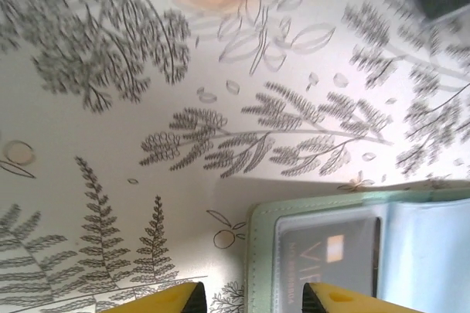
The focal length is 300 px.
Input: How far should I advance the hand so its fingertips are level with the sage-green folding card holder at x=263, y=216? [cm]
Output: 2.9 centimeters
